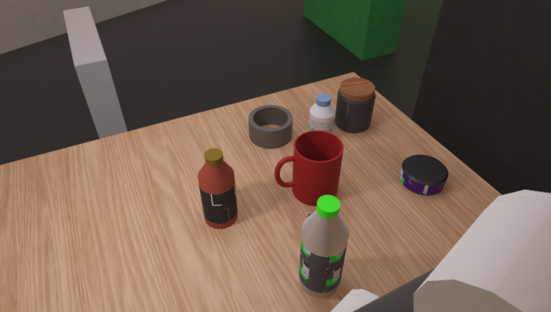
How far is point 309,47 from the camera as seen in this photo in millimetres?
2874

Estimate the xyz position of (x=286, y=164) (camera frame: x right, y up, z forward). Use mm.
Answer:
(23, -18, 868)

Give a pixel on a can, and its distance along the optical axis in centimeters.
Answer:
[423,175], 79.7 centimeters

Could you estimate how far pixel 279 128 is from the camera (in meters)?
0.881

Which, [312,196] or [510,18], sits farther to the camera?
[510,18]

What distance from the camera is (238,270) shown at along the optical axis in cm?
68.2

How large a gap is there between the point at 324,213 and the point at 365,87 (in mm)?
438

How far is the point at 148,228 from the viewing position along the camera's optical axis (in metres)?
0.743

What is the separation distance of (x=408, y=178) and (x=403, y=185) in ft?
0.076

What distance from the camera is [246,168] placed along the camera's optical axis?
860 mm

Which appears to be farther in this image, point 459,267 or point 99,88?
point 99,88

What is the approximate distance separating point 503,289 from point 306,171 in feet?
1.800

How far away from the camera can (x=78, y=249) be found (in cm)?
70.9

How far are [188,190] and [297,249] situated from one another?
24.6 cm

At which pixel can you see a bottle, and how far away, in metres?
[322, 114], 0.860 metres

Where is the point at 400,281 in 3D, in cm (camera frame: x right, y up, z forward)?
(19.5, -19.7, 66.9)

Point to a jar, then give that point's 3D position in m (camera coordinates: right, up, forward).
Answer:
[355, 105], at (0.167, 0.106, 0.890)

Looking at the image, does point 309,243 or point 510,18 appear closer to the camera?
point 309,243

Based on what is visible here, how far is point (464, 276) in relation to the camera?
200 millimetres

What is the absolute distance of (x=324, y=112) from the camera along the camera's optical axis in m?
0.859
